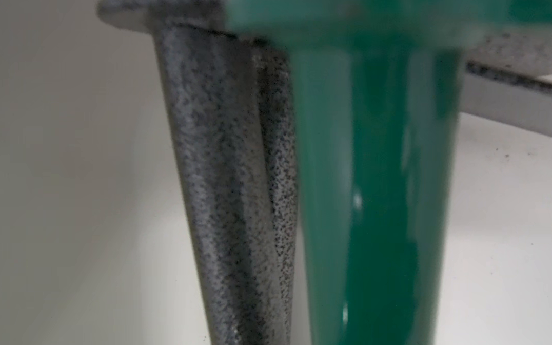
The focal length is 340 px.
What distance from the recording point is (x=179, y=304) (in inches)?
6.16

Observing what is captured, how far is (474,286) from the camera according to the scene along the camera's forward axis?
0.417 feet

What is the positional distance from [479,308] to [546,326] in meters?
0.030

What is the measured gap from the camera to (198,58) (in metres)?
0.093

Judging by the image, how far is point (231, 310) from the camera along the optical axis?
97 mm

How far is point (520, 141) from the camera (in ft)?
0.395

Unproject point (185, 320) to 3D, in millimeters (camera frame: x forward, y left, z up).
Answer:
(157, 38, -61)

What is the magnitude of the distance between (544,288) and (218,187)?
0.441 feet

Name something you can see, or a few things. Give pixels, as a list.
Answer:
- small hoe (372,235)

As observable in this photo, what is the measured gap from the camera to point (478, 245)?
126mm

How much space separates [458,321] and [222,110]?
0.120 meters

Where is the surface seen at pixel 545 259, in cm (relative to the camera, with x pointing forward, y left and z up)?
(12.0, -11.1, -3.2)

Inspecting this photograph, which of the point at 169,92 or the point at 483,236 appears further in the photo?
the point at 483,236

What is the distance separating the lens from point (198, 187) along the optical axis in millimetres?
96

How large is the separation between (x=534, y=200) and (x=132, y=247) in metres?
0.165

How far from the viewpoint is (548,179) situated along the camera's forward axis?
119mm
